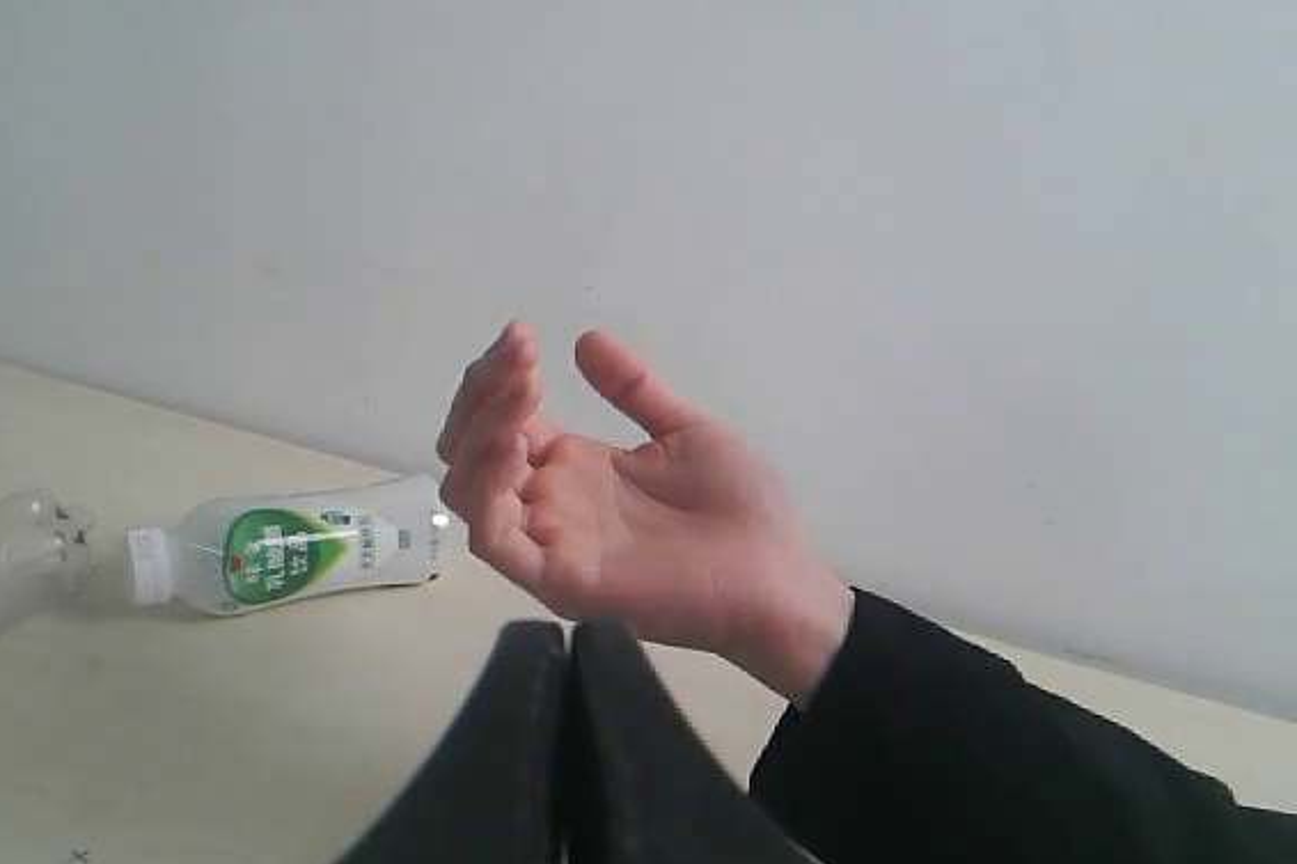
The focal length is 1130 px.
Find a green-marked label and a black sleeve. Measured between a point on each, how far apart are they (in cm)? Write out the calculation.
Green-marked label: at (292, 548), depth ≈ 62.3 cm
Black sleeve: at (1023, 798), depth ≈ 28.6 cm
Gap in the image plane ≈ 26.4 cm
Depth gap = 62.3 − 28.6 = 33.7 cm
Straight-line distance = √(gap in the image plane² + depth gap²) = √(26.4² + 33.7²) = 42.8 cm
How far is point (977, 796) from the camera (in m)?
0.29
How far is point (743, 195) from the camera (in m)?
0.67
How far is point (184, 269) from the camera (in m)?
0.82
